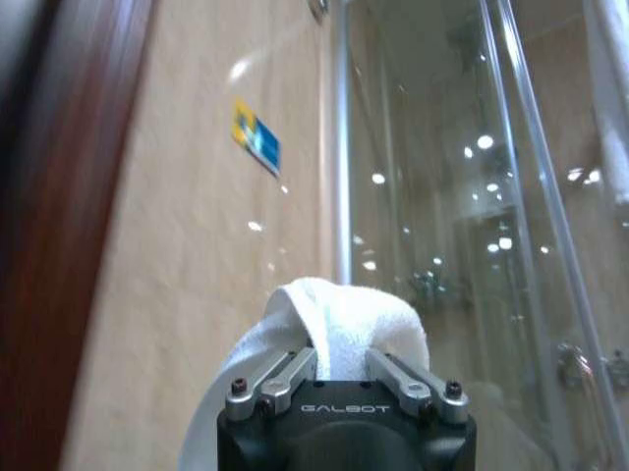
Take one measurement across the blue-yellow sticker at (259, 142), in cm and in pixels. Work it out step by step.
True size ≈ 11.0 cm
Opposite edges: (234, 116), (279, 164)
Size in the image = √((279 − 234)² + (164 − 116)²) = 66 px
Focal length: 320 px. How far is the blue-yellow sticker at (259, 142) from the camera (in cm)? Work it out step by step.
Distance = focal length × true size ÷ size in the image = 320 × 11.0 ÷ 66 = 53.3 cm
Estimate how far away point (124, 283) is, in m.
0.337
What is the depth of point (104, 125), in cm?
33.0
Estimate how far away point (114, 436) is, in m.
0.306
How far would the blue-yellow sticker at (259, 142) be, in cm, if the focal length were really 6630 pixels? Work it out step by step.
Distance = focal length × true size ÷ size in the image = 6630 × 11.0 ÷ 66 = 1105.0 cm
